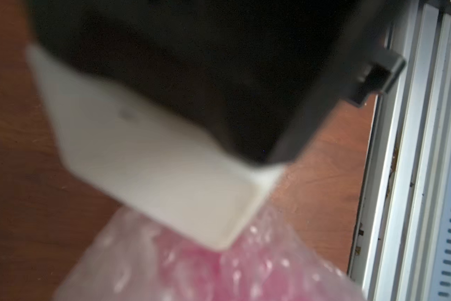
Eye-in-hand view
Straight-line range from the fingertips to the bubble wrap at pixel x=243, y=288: 3.2 cm.
